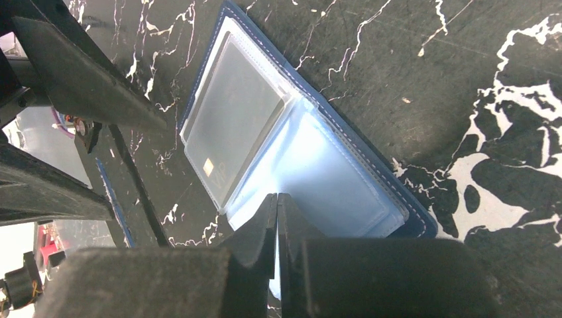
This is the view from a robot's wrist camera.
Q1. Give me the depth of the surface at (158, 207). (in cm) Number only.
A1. 27.6

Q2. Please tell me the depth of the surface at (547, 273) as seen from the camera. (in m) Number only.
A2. 0.092

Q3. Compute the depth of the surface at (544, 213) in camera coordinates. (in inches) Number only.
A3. 3.5

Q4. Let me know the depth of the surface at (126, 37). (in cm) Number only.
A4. 25.8

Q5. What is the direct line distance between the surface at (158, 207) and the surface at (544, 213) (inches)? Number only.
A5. 10.9

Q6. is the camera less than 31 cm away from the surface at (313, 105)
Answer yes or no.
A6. Yes

